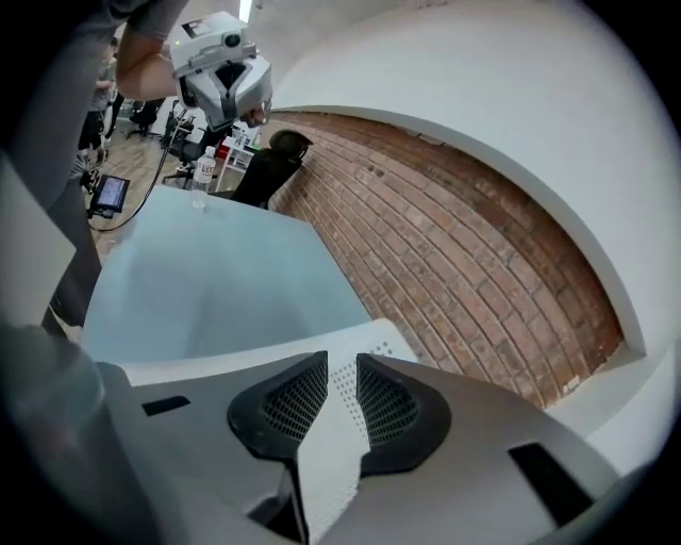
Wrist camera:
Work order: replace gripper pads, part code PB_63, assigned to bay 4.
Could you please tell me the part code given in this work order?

The part code in the work order is PB_63.

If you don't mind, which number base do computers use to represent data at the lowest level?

Base two (binary).

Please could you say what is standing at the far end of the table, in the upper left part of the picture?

It is a clear plastic bottle with a white cap.

Please give distance of the spot at pixel (236, 339) from the brick wall seen at (457, 224).

Approximately 0.677 m

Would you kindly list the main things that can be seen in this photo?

There is a light-coloured table, a bottle, black office chairs, a brick wall, a small screen, a person and gripper devices.

distance from camera to the spot at pixel (234, 267)?

Approximately 0.402 m

At what distance from the camera does the brick wall seen at (457, 224) appear?

Approximately 0.445 m

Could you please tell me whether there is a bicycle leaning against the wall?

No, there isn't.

Estimate the distance from the camera to the spot at pixel (251, 409).

Approximately 0.044 m

